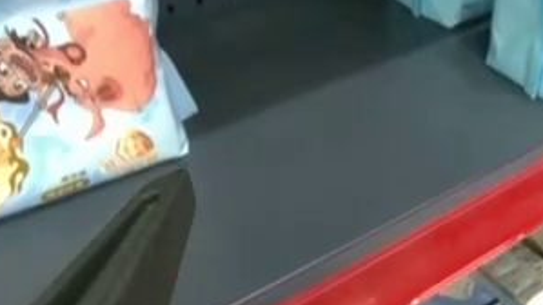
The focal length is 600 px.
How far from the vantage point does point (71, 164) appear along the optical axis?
1.146ft

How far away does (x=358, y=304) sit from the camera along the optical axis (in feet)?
0.986

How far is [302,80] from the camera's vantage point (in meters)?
0.444

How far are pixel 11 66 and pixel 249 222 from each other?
0.135m

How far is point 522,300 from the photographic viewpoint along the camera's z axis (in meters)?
0.693

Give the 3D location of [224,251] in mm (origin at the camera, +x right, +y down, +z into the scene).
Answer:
(-23, 51, 311)

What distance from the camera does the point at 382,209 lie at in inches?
12.50

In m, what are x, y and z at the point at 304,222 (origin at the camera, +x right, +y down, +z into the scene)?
(0.018, 0.038, 0.319)

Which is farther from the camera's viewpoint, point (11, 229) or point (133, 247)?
point (11, 229)

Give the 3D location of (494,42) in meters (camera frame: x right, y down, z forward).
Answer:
(0.157, -0.078, 0.409)

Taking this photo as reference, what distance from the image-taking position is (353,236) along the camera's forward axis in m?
0.304

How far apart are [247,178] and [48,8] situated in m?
0.131

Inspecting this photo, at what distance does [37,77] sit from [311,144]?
152 mm

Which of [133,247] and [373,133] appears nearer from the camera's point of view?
[133,247]

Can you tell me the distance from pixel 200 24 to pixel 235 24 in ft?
0.098

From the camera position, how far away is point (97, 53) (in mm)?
327

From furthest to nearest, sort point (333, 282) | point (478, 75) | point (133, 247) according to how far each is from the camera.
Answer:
point (478, 75) > point (333, 282) > point (133, 247)

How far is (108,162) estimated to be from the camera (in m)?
0.358

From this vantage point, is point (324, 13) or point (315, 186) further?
point (324, 13)

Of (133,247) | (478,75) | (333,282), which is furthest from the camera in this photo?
(478,75)

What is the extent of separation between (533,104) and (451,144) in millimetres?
74

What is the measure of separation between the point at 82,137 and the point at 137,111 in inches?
1.22

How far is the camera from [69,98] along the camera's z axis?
332mm
